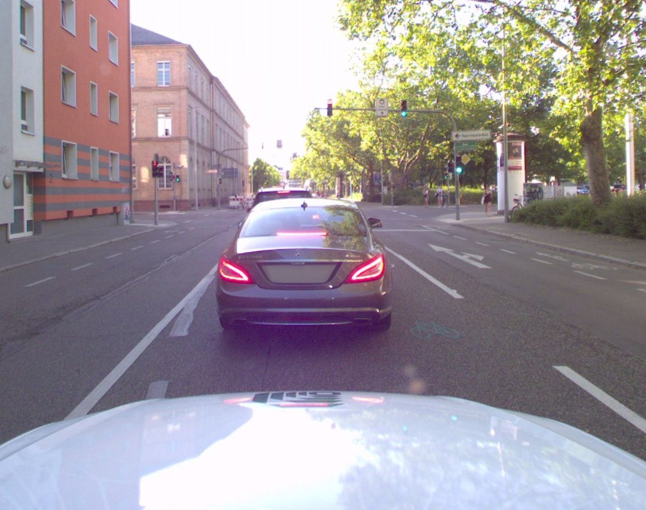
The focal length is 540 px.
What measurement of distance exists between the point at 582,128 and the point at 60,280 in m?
15.6

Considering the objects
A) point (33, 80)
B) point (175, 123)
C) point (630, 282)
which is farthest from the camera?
point (175, 123)

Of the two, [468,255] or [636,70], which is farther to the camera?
[636,70]

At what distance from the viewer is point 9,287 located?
365 inches

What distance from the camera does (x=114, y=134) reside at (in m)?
24.3

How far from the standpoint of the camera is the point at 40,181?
692 inches

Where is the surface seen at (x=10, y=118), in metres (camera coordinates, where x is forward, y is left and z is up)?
(15.13, 9.33, 4.00)

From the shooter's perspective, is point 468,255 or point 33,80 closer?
point 468,255

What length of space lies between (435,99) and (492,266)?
120 ft

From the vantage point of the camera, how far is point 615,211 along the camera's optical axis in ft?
50.3

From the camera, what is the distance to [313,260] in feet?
16.7

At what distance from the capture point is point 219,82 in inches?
2214

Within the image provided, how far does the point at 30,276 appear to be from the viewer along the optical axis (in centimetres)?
1039

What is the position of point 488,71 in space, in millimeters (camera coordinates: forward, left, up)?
(45663, -14030, 15660)

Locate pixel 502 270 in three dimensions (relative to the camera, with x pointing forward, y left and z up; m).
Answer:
(10.60, -3.36, -0.23)

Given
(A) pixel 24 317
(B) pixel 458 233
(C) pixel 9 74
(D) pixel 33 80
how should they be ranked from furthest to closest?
1. (B) pixel 458 233
2. (D) pixel 33 80
3. (C) pixel 9 74
4. (A) pixel 24 317

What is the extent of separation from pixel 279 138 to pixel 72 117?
28.4 metres

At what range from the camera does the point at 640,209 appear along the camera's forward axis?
14.4 metres

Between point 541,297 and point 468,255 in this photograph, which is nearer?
point 541,297

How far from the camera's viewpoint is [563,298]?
7902 millimetres

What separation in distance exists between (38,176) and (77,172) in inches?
106

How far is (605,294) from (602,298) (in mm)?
283

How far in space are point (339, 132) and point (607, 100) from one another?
4822 centimetres
